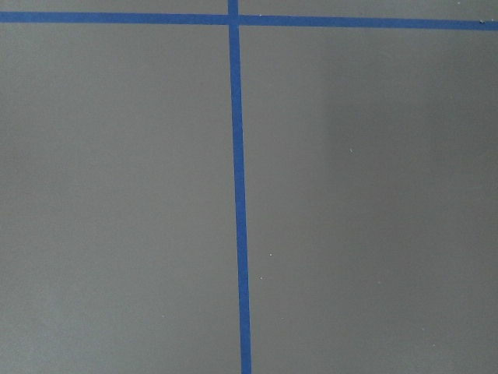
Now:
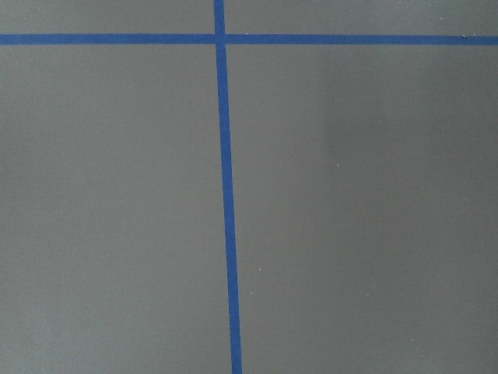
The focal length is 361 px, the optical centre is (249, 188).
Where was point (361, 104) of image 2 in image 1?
[375, 88]
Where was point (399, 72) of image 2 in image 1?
[415, 56]
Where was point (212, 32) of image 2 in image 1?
[225, 12]
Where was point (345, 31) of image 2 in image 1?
[361, 14]
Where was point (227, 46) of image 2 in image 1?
[240, 27]
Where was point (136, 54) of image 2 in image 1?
[148, 34]
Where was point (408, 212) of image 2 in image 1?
[421, 200]
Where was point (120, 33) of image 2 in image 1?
[132, 12]
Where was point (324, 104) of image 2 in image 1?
[337, 89]
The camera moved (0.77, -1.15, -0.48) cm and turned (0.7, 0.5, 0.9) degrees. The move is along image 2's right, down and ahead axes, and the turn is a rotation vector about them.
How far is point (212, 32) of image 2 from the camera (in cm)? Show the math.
In image 1: (225, 12)
Lens distortion: small
Corrected for the turn = (225, 12) rotated by (-0.7, -0.5, -0.9) degrees = (219, 18)
Shift in y = 18 - 32 = -14 px
Pixels from centre = 18 - 188 = -170 px
Depth = (focal length * move down - pixels from centre * move ahead) / shift = (361 * (-1.15) - (-170) * (-0.48)) / (-14) = (-415.15 - 81.6) / (-14) = -496.75 / (-14) = 35.5 cm
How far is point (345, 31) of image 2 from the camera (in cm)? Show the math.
In image 1: (361, 14)
Lens distortion: small
Corrected for the turn = (361, 14) rotated by (-0.7, -0.5, -0.9) degrees = (354, 18)
Shift in y = 18 - 31 = -13 px
Pixels from centre = 18 - 188 = -170 px
Depth = (focal length * move down - pixels from centre * move ahead) / shift = (361 * (-1.15) - (-170) * (-0.48)) / (-13) = (-415.15 - 81.6) / (-13) = -496.75 / (-13) = 38.2 cm
